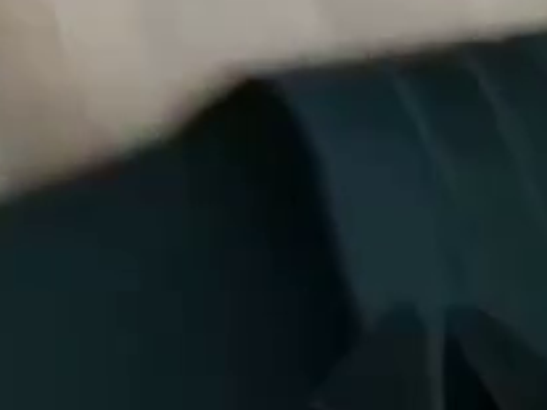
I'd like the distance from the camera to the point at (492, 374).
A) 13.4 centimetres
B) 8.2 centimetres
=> B)
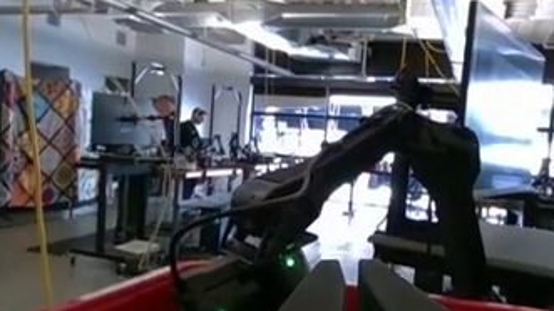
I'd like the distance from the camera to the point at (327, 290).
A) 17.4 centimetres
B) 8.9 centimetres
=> B)
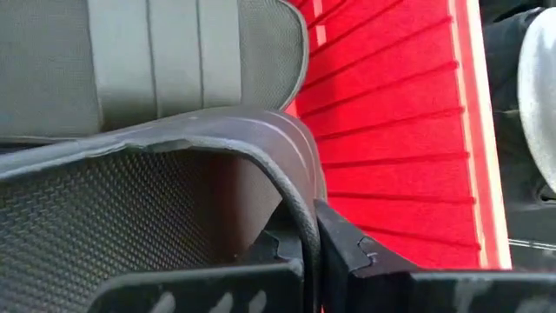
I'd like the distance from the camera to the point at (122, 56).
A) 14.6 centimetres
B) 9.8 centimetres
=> A)
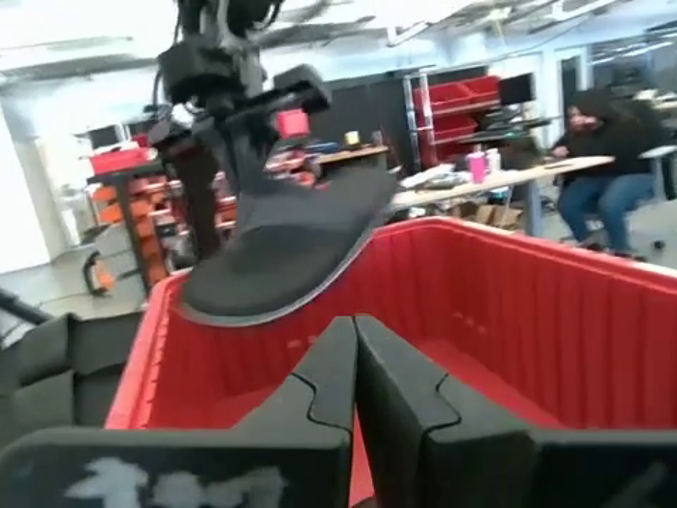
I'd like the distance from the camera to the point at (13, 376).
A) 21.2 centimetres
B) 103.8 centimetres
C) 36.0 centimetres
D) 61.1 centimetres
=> D)
